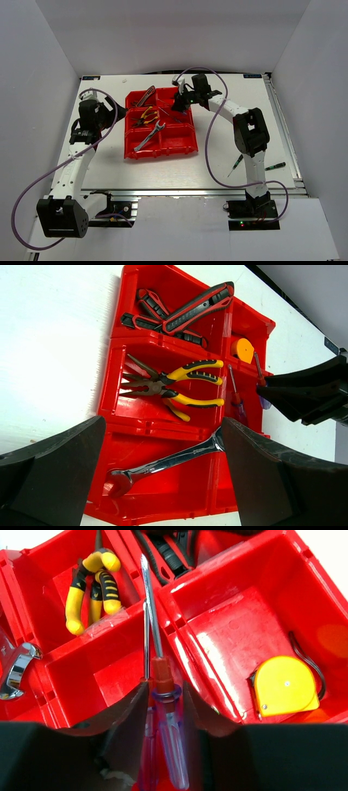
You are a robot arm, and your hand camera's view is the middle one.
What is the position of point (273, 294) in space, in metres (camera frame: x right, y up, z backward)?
(0.282, 0.281, -0.577)

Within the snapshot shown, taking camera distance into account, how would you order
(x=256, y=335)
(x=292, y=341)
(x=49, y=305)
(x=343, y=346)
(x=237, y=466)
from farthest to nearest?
(x=343, y=346) → (x=292, y=341) → (x=256, y=335) → (x=49, y=305) → (x=237, y=466)

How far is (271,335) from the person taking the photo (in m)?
0.562

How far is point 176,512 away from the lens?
293 mm

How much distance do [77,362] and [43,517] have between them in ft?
0.871

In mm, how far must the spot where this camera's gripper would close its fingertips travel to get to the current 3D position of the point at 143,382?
183

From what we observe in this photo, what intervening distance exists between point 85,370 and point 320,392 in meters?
0.336

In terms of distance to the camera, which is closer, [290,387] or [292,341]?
[290,387]

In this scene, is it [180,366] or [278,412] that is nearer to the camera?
[180,366]

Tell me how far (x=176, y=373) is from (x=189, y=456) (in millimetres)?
124

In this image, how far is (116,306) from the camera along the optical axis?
12.46 inches

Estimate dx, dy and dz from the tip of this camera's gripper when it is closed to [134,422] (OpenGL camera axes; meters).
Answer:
(-0.041, -0.015, -0.124)

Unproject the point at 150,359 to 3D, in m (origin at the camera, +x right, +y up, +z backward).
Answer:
(-0.030, 0.059, -0.332)

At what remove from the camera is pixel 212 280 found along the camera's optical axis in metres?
0.463

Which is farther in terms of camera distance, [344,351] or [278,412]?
[344,351]

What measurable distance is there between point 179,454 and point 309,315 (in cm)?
66.9

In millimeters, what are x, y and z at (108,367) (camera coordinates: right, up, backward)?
(-87, 43, -302)

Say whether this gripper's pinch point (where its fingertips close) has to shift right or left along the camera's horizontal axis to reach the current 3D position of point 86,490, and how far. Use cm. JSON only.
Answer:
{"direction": "left", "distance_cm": 4.2}

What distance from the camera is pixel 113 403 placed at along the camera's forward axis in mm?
290

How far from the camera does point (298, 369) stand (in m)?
0.621

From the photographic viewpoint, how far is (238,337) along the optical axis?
0.484 m

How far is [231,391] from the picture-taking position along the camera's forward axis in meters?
0.421

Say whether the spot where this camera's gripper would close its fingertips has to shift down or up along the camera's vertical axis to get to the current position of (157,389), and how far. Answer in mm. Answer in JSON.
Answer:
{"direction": "up", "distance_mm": 29}

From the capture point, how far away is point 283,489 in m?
0.068

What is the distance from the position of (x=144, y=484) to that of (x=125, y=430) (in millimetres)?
127

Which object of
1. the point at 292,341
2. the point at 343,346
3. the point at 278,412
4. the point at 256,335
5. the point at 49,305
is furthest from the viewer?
the point at 343,346
